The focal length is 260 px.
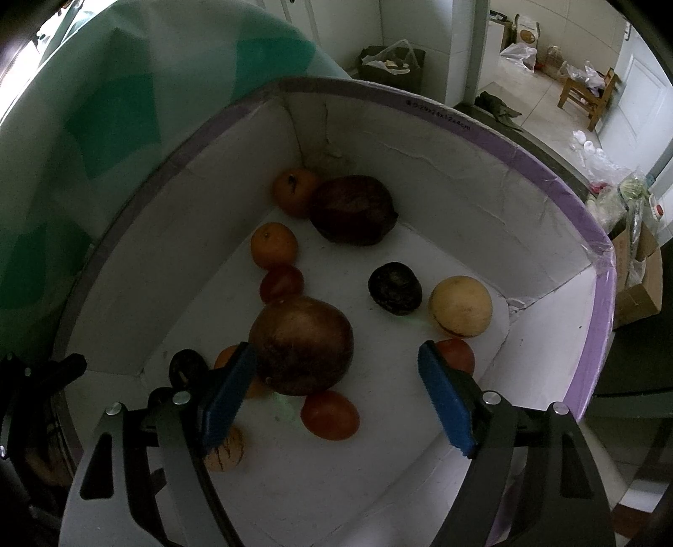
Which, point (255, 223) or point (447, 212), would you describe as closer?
point (447, 212)

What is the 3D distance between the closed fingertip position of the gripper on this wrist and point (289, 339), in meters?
0.028

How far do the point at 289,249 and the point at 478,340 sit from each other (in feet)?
0.518

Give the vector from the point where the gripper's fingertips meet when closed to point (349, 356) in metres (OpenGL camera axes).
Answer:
(0.006, -0.009, -0.018)

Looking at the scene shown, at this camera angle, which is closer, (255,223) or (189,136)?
(189,136)

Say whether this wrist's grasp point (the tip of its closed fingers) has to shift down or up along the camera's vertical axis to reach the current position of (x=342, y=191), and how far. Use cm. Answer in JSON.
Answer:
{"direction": "up", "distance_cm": 9.8}

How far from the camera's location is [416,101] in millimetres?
111

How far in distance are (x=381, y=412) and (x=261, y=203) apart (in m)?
0.194

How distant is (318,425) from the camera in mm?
144

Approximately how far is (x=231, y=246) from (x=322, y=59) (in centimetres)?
17.2

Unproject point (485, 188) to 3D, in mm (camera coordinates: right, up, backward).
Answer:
(85, 52, -125)

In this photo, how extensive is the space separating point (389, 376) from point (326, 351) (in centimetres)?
6.0

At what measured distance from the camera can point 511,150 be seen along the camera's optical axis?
9.5 centimetres

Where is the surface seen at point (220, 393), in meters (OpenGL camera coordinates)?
(-0.040, -0.039, -0.075)

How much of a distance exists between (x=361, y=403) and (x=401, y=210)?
149 millimetres

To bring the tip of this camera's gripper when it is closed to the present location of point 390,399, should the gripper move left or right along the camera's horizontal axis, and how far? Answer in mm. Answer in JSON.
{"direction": "right", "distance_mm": 35}

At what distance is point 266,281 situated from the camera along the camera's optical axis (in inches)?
7.32

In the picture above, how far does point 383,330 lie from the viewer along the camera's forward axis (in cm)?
18.0

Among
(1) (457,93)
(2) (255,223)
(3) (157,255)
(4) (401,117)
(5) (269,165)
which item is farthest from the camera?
(1) (457,93)

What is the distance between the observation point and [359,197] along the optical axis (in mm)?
172

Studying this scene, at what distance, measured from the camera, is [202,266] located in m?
0.200

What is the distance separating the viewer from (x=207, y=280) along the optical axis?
0.211 metres

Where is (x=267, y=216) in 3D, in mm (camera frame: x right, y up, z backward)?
(-65, 57, -227)

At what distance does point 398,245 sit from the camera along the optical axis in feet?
0.660

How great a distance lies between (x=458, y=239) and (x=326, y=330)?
11.6 centimetres

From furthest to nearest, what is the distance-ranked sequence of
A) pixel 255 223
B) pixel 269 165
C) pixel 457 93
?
1. pixel 457 93
2. pixel 255 223
3. pixel 269 165

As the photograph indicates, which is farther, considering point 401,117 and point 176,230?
point 176,230
